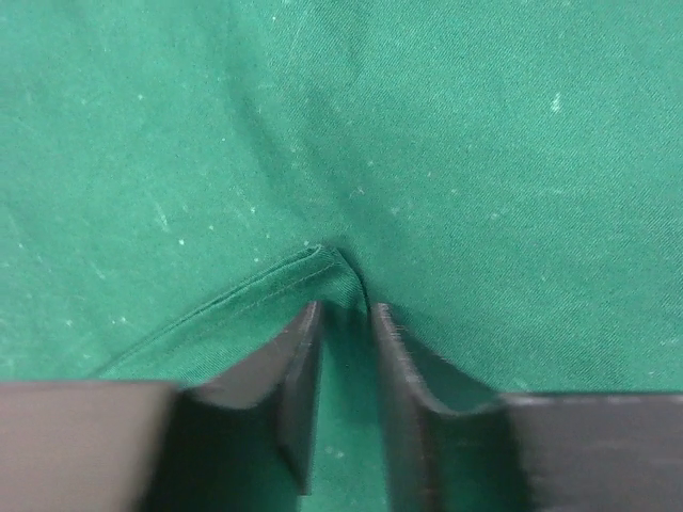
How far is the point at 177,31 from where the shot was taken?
0.150 m

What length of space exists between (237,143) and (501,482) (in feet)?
0.464

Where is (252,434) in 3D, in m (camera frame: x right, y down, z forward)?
(-0.012, 0.021, 0.051)

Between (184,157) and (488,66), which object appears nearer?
(488,66)

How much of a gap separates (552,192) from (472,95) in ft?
0.134

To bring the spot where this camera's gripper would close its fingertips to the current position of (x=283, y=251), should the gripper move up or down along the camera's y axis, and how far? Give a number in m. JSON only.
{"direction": "up", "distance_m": 0.022}

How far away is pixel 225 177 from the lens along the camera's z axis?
15.4 centimetres

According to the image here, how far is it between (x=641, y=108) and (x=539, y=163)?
0.034m

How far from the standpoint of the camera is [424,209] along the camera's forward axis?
0.469 ft

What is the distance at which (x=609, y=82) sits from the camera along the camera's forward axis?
0.129 metres

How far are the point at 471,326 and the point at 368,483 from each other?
72mm

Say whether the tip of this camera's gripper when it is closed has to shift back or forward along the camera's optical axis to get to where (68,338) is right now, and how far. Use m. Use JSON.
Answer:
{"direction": "forward", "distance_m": 0.023}

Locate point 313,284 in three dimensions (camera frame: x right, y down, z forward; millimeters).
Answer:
(-13, 8, 152)

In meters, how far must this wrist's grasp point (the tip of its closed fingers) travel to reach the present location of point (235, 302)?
0.042

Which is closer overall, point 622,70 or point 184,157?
point 622,70

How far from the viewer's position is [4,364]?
18.0 centimetres

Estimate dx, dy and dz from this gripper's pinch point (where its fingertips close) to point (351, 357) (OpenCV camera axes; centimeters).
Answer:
(0.2, 1.7, 0.4)

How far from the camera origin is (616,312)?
137 millimetres

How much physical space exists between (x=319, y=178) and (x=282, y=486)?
0.332 ft

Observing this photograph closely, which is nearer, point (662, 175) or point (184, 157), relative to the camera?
point (662, 175)

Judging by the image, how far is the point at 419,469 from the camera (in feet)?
0.202

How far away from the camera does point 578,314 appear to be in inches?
5.44

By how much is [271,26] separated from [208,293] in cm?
9.9

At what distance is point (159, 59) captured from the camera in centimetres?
15.2

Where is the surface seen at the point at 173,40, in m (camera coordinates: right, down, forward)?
(-0.064, -0.081, 0.150)
